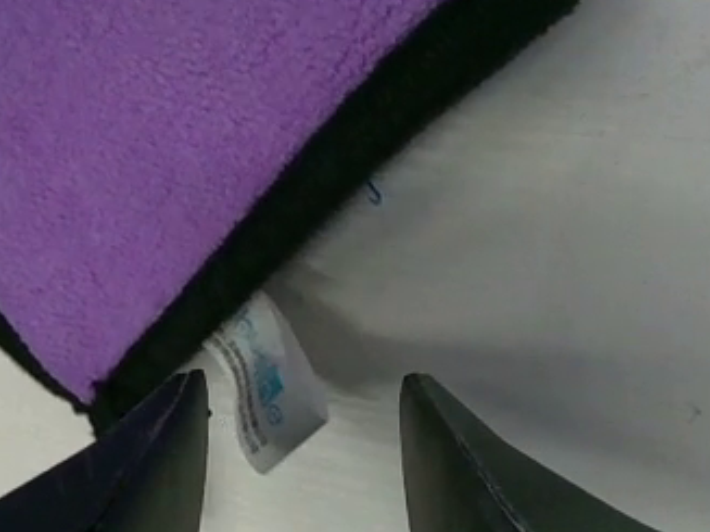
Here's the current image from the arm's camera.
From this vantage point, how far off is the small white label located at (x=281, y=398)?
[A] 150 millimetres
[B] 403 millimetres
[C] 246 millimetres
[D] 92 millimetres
A

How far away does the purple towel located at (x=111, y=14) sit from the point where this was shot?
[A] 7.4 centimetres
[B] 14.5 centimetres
B

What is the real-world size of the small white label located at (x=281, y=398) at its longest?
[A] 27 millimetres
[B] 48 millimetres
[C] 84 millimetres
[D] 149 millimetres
A

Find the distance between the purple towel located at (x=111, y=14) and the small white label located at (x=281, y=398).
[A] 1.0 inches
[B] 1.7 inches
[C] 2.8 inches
C

